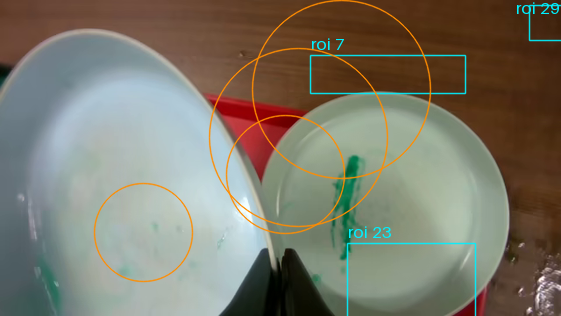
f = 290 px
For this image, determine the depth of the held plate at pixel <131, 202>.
The held plate at pixel <131, 202> sits about 13.8 centimeters away.
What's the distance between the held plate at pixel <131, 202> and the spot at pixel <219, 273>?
The distance is about 5.7 centimeters.
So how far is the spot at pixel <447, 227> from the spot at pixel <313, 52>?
Estimated: 20.0 centimeters.
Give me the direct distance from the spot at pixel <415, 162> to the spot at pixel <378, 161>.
Straight line: 3.0 centimeters.
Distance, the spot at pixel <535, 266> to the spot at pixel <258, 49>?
Just about 30.7 centimeters.
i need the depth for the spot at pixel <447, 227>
It's 22.6 centimeters away.
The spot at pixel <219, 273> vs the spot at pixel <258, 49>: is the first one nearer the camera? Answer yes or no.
Yes
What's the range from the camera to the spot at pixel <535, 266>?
21.9 centimeters from the camera.
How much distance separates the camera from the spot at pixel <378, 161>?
24.1 centimeters or so.
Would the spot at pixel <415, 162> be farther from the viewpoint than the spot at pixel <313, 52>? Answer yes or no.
No
